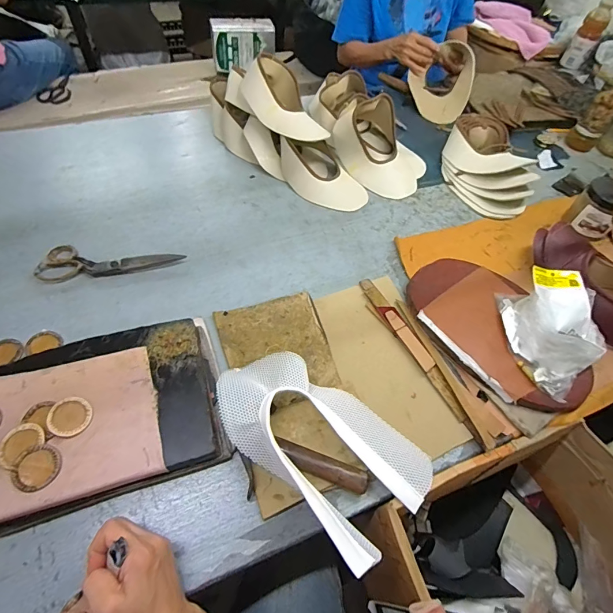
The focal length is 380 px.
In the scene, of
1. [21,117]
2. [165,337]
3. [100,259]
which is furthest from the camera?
[21,117]

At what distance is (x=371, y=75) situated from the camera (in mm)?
1187

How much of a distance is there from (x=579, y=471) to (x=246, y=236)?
0.67m

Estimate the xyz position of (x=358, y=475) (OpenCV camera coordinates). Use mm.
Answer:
(63, 206, 458)

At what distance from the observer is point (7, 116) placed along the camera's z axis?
119.7 centimetres

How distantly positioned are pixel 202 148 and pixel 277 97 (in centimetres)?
19.9

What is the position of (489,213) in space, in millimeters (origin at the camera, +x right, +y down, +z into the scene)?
(390, -197, 800)

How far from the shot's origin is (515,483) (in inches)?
27.49

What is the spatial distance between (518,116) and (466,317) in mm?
711

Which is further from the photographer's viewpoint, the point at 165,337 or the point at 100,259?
the point at 100,259

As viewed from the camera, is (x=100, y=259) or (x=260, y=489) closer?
(x=260, y=489)

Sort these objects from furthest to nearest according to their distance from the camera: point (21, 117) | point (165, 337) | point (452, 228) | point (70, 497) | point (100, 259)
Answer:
1. point (21, 117)
2. point (452, 228)
3. point (100, 259)
4. point (165, 337)
5. point (70, 497)

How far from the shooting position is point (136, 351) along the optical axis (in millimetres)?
508

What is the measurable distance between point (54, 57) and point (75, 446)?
4.899 feet

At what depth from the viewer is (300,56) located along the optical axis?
1514 millimetres

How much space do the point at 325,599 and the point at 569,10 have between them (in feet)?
6.14

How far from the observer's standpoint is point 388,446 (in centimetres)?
48.4

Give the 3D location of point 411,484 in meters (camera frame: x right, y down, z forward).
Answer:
(0.127, 0.215, 0.455)

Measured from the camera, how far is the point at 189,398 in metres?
0.48

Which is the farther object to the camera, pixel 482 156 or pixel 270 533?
pixel 482 156

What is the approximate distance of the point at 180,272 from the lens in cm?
63.8

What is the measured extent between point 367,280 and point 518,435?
0.33 metres

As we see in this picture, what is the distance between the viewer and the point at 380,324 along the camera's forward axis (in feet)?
2.00
